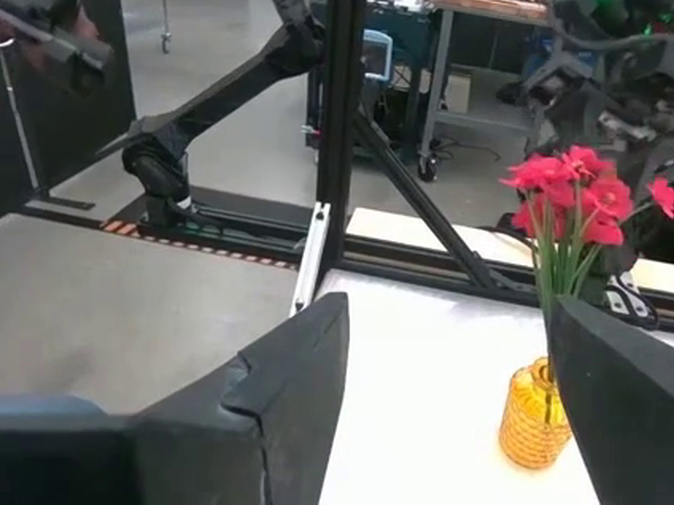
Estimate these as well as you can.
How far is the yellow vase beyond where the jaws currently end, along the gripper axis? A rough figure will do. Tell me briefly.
Around 11 inches to go.
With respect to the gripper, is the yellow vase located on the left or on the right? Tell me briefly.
Right, I think.
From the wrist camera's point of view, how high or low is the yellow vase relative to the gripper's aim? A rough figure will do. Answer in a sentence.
Move 11 inches down.
